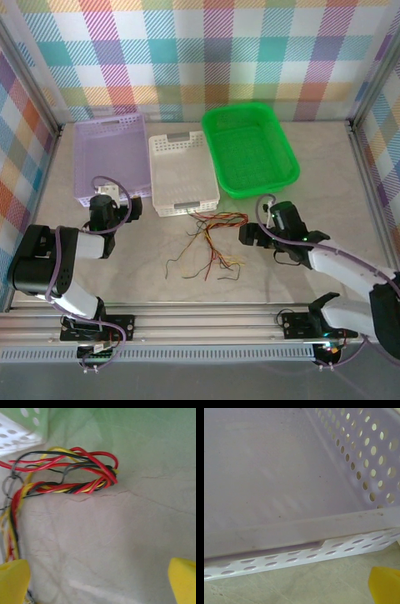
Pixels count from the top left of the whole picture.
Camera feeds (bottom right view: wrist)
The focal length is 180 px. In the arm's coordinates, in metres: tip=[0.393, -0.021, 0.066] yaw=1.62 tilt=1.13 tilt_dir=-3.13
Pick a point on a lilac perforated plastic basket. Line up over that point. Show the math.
Lilac perforated plastic basket: at (273, 532)
Going straight down, the gripper lands at: (276, 597)
Error right in the image ≈ -0.006 m
Error up in the image ≈ 0.010 m
Image right, in the arm's axes = (cos(yaw), sin(yaw)) = (cos(1.62), sin(1.62)) = (-0.049, 0.999)
Image up, in the arm's axes = (-sin(yaw), cos(yaw)) = (-0.999, -0.049)
Move = error right * image right + error up * image up = -0.006 * (-0.049, 0.999) + 0.010 * (-0.999, -0.049) = (-0.010, -0.006) m
Target = tip + move = (0.393, -0.021) + (-0.010, -0.006) = (0.383, -0.027) m
Length of the move = sqrt((-0.010)^2 + (-0.006)^2) = 0.012 m
Lined up before moving (within 0.02 m)? 0.012 < 0.02, so yes
